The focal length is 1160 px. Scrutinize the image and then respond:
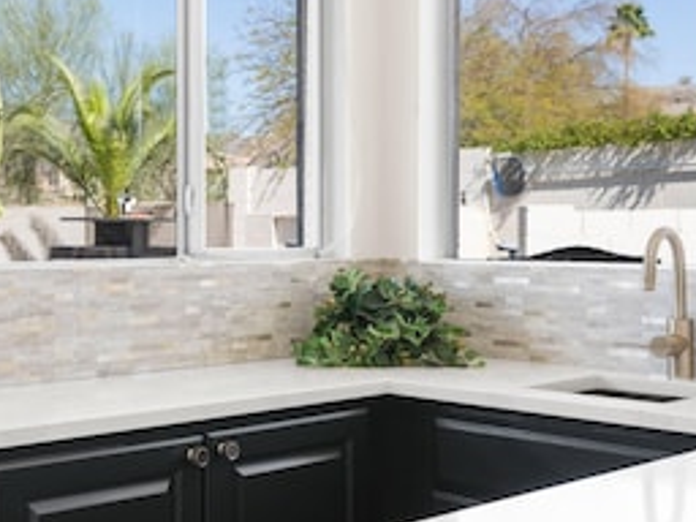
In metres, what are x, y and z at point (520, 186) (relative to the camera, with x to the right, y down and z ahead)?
(0.49, -0.22, 3.46)

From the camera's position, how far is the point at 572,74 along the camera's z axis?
11.0 feet

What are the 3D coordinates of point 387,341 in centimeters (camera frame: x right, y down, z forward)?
(10, 21, 311)

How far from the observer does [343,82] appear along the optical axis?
3.55 meters

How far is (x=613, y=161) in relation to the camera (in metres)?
3.30

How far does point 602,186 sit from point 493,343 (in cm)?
53

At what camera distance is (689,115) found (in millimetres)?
3173

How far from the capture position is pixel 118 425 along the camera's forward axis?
2.19 meters

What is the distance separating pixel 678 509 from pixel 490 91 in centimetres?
222

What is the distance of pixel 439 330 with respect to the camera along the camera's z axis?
3204 millimetres

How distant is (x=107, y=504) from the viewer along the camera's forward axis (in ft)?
7.07

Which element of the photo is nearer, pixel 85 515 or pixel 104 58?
pixel 85 515

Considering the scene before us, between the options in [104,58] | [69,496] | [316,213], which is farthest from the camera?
[316,213]

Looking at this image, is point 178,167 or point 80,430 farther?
point 178,167

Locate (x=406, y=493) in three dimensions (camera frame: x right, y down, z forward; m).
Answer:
(0.13, 0.54, 2.75)

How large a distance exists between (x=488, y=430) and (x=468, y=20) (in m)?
1.45

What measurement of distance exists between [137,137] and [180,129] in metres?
0.15

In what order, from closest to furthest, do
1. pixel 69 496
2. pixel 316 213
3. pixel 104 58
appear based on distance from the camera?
pixel 69 496
pixel 104 58
pixel 316 213

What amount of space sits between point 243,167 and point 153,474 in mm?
1308

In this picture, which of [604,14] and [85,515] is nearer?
[85,515]

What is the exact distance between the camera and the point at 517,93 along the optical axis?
11.4 ft

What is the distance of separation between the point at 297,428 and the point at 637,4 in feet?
5.04

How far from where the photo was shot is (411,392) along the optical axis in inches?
109
